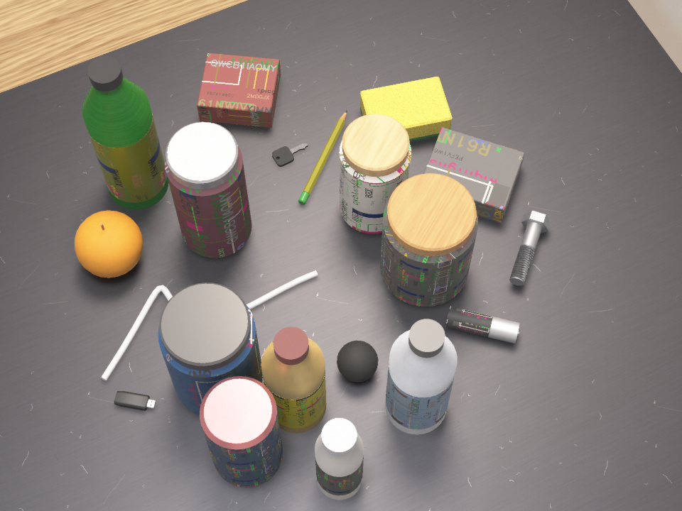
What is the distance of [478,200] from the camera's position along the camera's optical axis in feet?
3.993

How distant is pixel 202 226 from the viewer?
1.155 m

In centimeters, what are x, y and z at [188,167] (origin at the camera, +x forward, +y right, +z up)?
(109.1, -13.9, 8.0)

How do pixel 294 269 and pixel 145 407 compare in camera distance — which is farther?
pixel 294 269

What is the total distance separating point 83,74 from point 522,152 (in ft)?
1.607

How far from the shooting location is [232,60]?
1.295 m

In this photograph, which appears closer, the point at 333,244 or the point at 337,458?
the point at 337,458

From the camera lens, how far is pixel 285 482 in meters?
1.113

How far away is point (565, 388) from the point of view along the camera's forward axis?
115.5cm

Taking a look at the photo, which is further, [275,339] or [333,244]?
[333,244]

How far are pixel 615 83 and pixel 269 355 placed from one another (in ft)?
1.762

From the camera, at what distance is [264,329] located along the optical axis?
1183 millimetres

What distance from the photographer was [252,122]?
1.285 metres

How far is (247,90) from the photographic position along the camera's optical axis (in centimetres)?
127.7

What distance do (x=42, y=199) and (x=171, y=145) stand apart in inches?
8.66

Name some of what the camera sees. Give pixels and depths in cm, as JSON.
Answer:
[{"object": "bottle", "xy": [295, 380], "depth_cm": 103.0}, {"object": "pencil", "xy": [322, 160], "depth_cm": 126.3}]

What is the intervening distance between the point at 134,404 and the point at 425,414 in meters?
0.279

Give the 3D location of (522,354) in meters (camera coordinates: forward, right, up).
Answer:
(1.171, 0.178, -0.097)
